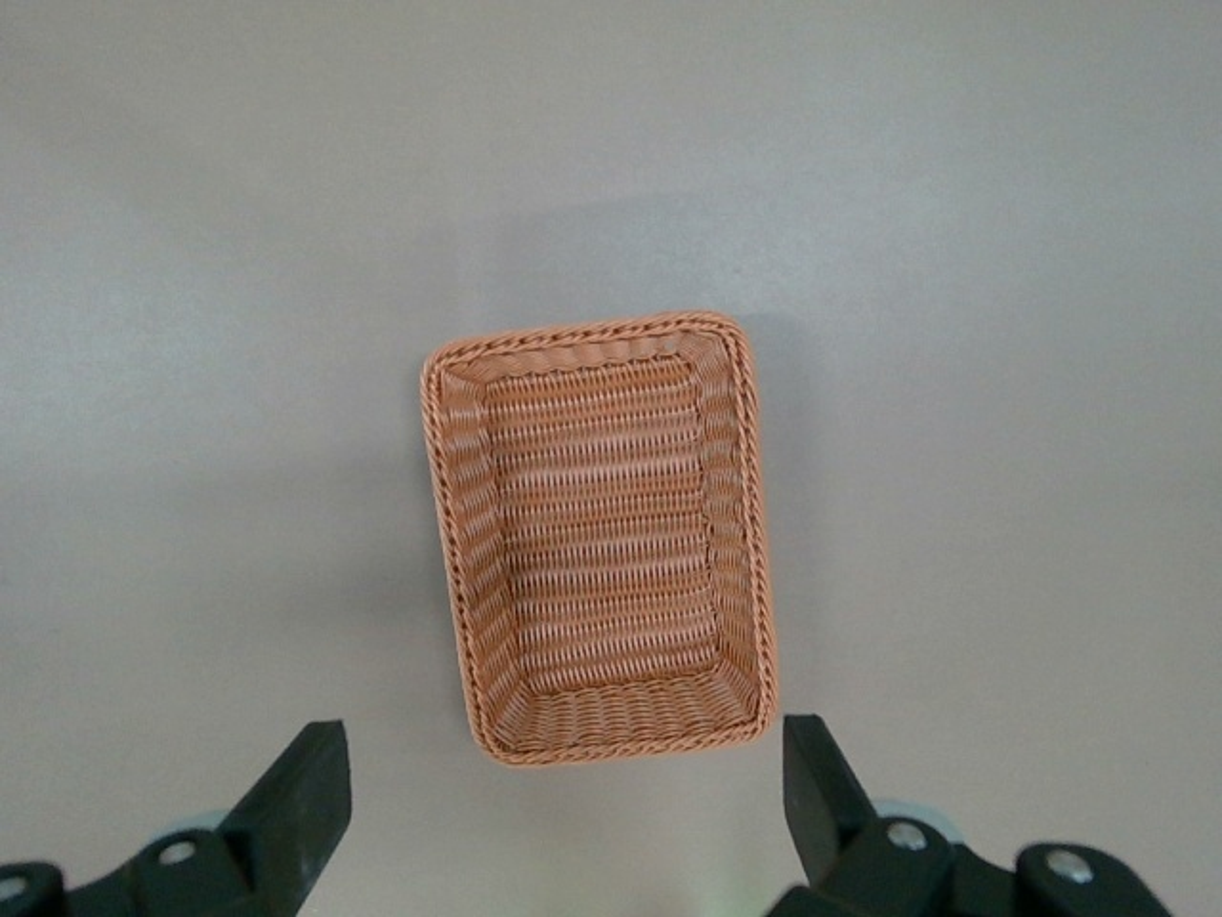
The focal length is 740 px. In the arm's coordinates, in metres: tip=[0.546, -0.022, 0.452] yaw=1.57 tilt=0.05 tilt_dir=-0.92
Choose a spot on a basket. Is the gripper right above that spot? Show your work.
Basket: at (596, 447)
Where the gripper would land: (619, 455)
Offset right in the picture ≈ -0.018 m
Offset up in the picture ≈ 0.007 m
Picture right, in the arm's axes = (cos(yaw), sin(yaw)) = (cos(1.57), sin(1.57)) = (0.001, 1.000)
Picture up, in the arm's axes = (-sin(yaw), cos(yaw)) = (-1.000, 0.001)
Move = offset right × picture right + offset up × picture up = -0.018 × (0.001, 1.000) + 0.007 × (-1.000, 0.001) = (-0.007, -0.018) m
Goal = tip + move = (0.546, -0.022) + (-0.007, -0.018) = (0.539, -0.040) m
Distance to move = √((-0.007)² + (-0.018)²) = 0.019 m
Lined up (within 0.02 m)? 0.019 < 0.02, so yes
